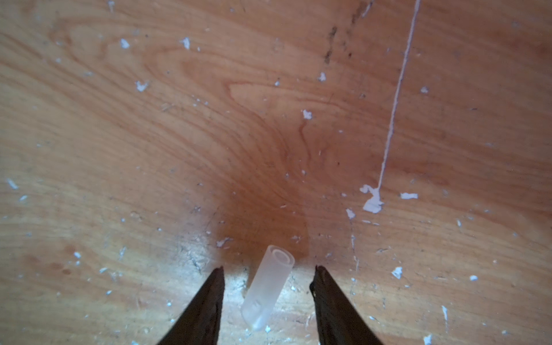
Give the up/down error between the gripper's forward axis and the pen cap, measured in the wrist camera view. Answer in a sentence. You need 16 mm down.
How far is the pen cap beyond where the jaws currently end, along the gripper axis? Tell me briefly. Roughly 6 mm.
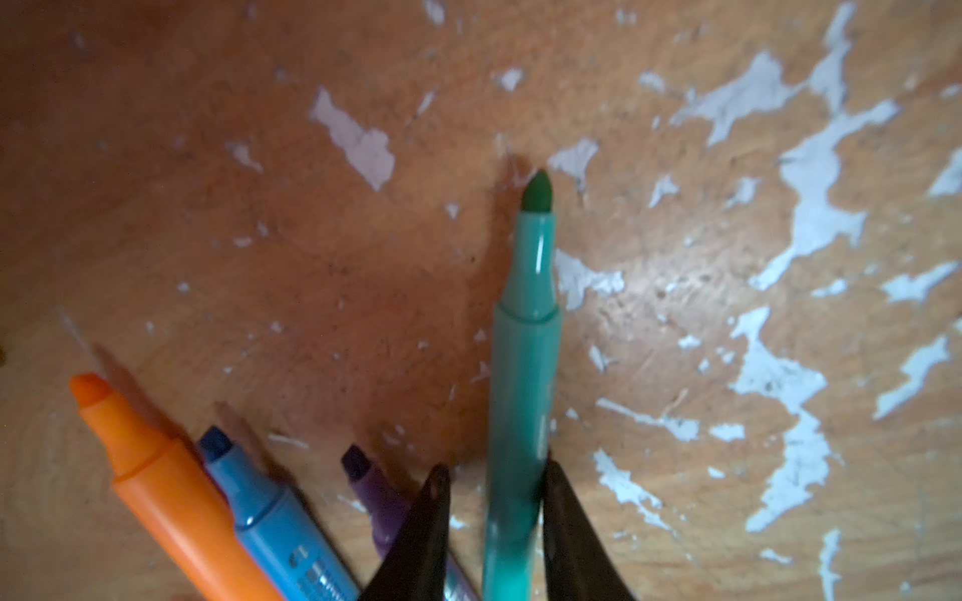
Give the up/down error between the gripper's forward axis and the green felt-tip pen at (525, 364), measured in the wrist camera view. Answer in a sentence. You need 42 mm up.
